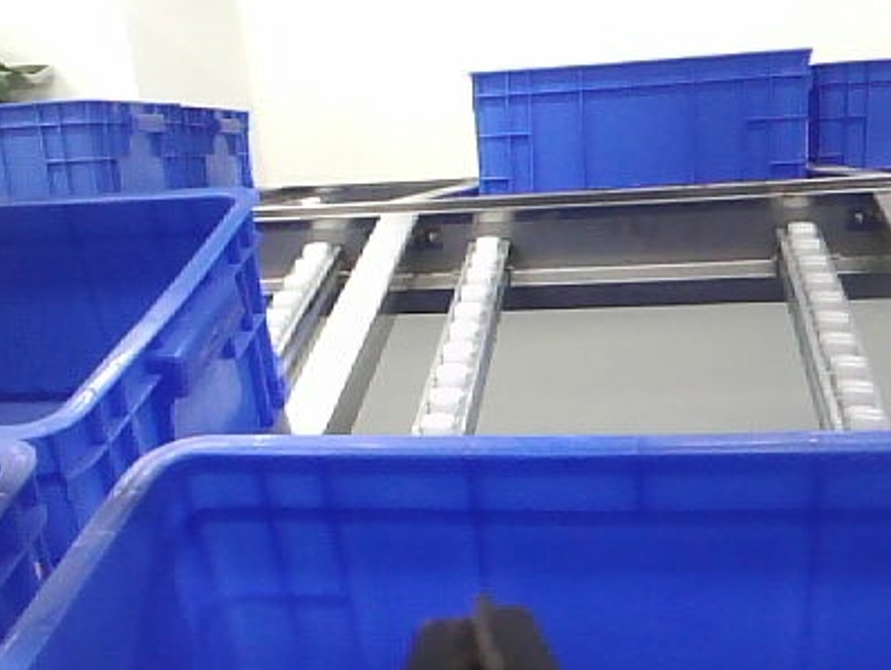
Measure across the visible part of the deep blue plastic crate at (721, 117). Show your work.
Actual size ≈ 42.5 cm
Edge pixels: (478, 132), (806, 113)
Size in pixels = sqrt((806 - 478)^2 + (132 - 113)^2) = 329 px
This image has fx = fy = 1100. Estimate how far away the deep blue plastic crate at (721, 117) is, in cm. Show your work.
Distance = focal length * actual size / size in pixels = 1100 * 42.5 / 329 = 142.1 cm
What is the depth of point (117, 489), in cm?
46.0
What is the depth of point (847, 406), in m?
0.757
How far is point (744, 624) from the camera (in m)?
0.480
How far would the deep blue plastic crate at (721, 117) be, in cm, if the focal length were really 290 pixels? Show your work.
Distance = focal length * actual size / size in pixels = 290 * 42.5 / 329 = 37.5 cm
